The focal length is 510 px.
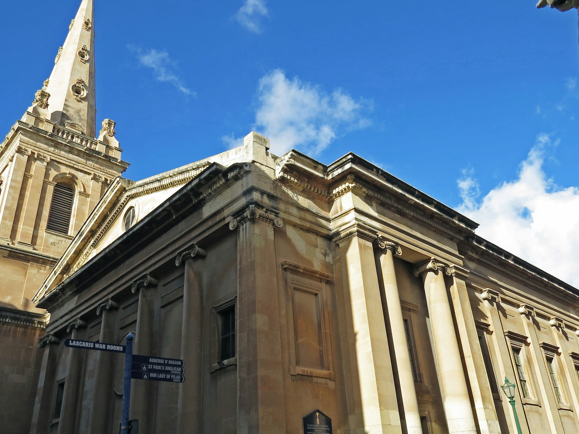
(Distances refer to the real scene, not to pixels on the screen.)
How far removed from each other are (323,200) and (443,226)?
6.38 meters

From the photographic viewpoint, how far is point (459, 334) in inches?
808

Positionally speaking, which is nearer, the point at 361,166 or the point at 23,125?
the point at 361,166

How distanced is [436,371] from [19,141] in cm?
2883

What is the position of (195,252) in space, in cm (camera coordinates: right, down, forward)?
(-331, 126, 1794)

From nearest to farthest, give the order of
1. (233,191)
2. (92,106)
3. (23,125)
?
(233,191) < (23,125) < (92,106)

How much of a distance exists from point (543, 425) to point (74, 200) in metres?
30.5

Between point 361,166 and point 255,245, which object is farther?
point 361,166

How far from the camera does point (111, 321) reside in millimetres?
22288

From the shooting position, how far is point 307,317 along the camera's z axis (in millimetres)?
16427

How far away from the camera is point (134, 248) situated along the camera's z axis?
71.3 ft

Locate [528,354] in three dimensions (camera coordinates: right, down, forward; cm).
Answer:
(1242, 716, 2659)

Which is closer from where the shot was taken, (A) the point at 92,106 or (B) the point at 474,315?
(B) the point at 474,315

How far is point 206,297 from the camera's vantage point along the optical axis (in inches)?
689

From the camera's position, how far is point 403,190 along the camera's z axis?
2003 cm

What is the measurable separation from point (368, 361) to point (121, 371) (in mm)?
10905

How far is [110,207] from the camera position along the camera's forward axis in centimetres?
2503

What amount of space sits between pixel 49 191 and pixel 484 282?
1070 inches

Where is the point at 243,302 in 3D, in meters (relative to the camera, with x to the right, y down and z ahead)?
(-1.37, 2.54, 15.16)

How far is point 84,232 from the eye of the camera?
87.1 ft

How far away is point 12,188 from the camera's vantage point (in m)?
31.5

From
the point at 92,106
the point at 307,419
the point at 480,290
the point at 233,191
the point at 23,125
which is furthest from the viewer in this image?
the point at 92,106

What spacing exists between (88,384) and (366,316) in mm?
13702
